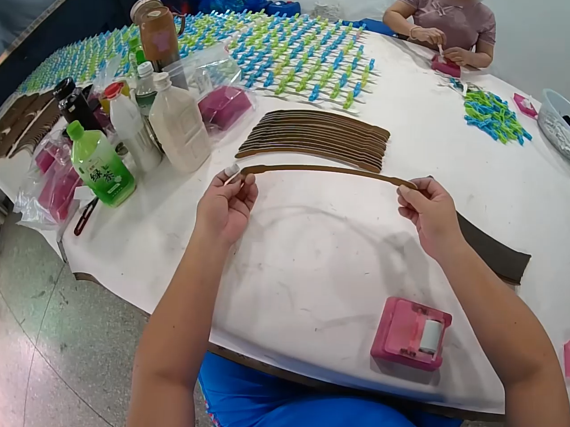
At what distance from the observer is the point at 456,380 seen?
12.63 inches

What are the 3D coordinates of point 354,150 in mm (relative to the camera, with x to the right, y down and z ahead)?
(144, -135, 554)

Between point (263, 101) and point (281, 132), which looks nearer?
point (281, 132)

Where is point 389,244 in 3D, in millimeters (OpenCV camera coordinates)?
(185, 53, 459)

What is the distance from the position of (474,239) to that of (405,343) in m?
0.272

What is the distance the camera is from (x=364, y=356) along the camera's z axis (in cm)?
36.2

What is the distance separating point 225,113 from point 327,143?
0.240 meters

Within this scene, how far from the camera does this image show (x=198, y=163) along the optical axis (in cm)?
55.7

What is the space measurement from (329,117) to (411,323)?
0.478m

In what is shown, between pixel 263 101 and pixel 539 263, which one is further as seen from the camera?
pixel 263 101

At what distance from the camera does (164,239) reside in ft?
1.562

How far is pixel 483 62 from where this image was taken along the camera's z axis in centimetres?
74.1

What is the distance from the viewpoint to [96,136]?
40.8 cm

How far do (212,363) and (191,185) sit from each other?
1.167 ft

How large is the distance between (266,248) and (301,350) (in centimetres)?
17.9

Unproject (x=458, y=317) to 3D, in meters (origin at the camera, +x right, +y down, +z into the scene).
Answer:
(0.291, 0.174, 0.373)

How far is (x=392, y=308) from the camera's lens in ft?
1.216

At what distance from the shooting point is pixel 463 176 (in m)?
0.529

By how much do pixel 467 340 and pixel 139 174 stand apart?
745 mm

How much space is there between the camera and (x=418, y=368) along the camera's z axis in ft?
1.070
